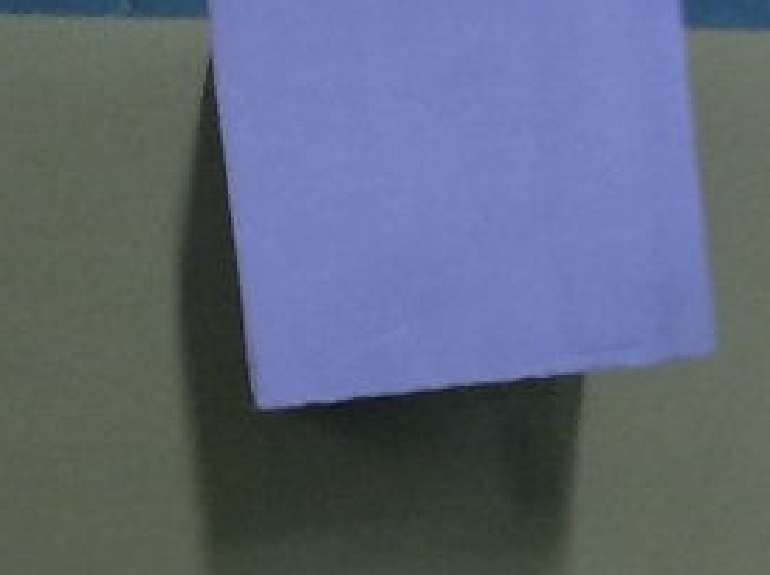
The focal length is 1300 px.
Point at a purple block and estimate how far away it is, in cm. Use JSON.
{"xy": [461, 119], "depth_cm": 19.0}
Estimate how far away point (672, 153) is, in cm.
18.6
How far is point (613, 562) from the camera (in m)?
0.24
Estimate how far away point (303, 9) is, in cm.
19.2
